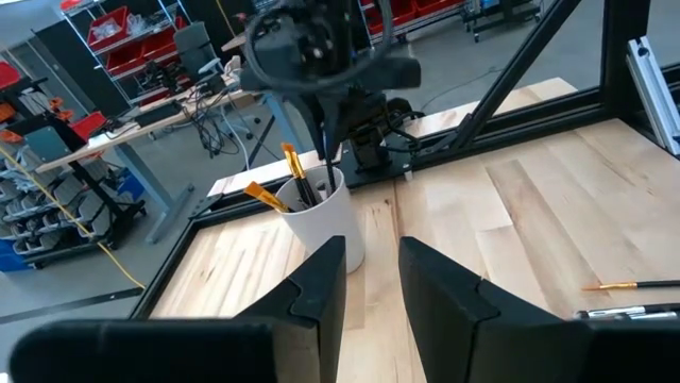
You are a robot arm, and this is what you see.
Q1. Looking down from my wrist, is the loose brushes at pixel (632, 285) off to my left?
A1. Nope.

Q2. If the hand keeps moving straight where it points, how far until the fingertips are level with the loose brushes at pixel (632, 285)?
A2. That'd be 16.1 centimeters.

